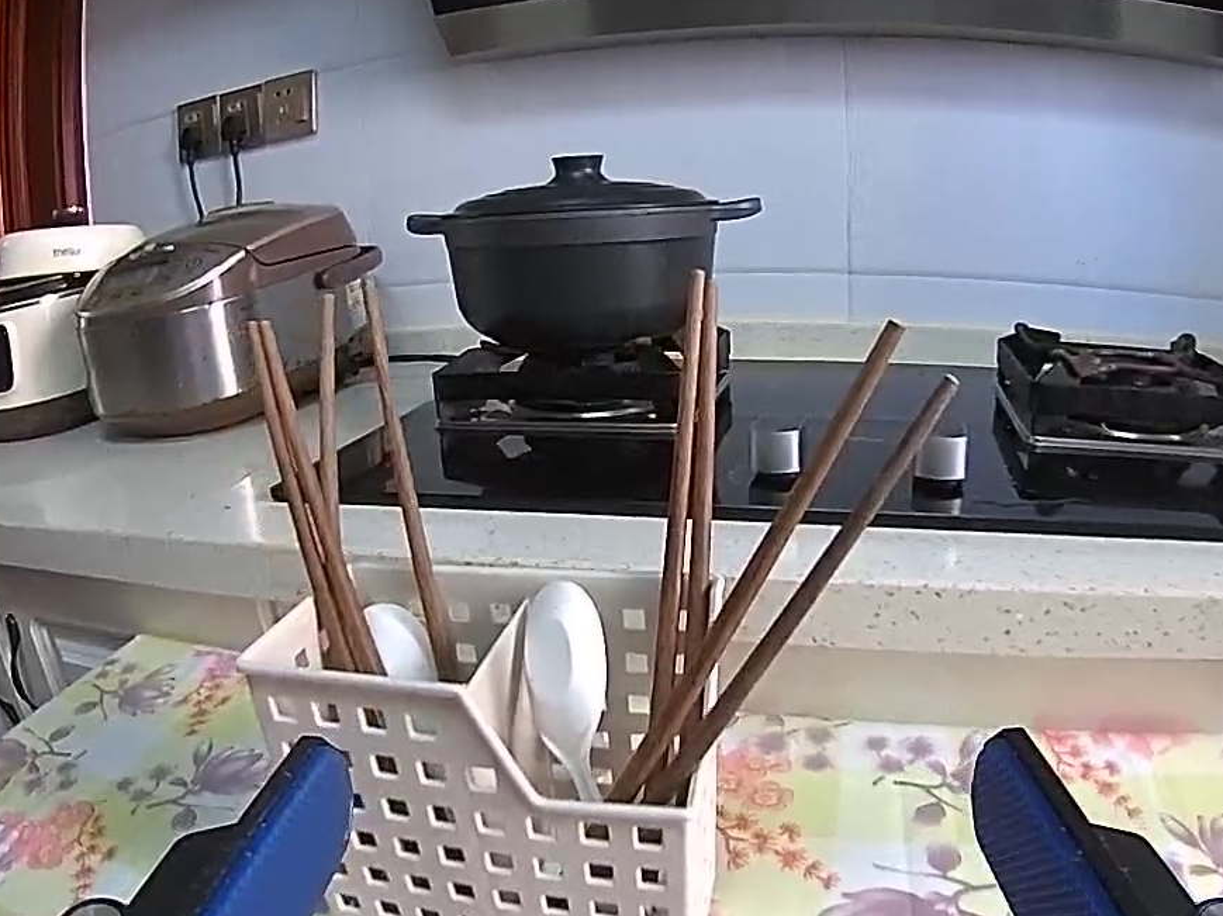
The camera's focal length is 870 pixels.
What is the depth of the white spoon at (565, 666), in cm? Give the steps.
Actual size ≈ 6.6 cm
Opposite edges: (565, 583), (565, 774)
Apparent size = 774 − 583 = 191 px
Distance from the camera = focal length × actual size ÷ apparent size = 870 × 6.6 ÷ 191 = 30.1 cm
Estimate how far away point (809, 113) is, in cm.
87.8
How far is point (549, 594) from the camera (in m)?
0.31
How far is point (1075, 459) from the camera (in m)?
0.57
